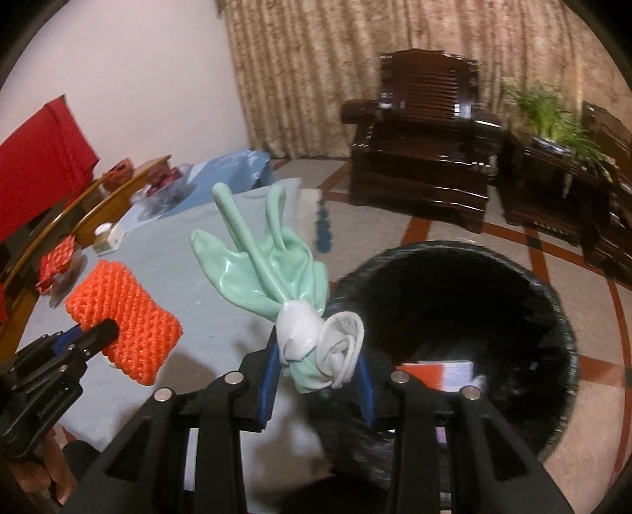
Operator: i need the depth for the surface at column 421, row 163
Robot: 1.048 meters.
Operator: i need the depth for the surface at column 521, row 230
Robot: 1.041 meters.
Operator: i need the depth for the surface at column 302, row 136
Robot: 2.125 meters.
